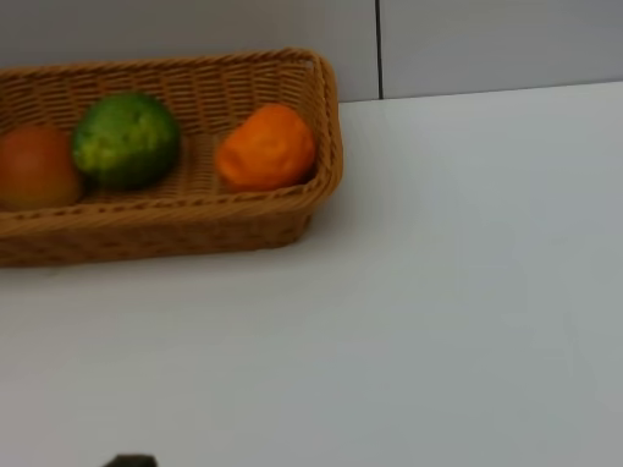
Q: Does the width of the orange @ (266, 155) exceed 100 mm?
(a) Yes
(b) No
A: (b)
Q: What distance is there between the tan basket @ (188, 214) and the green fruit @ (126, 137)?
(a) 74 mm
(b) 112 mm
A: (b)
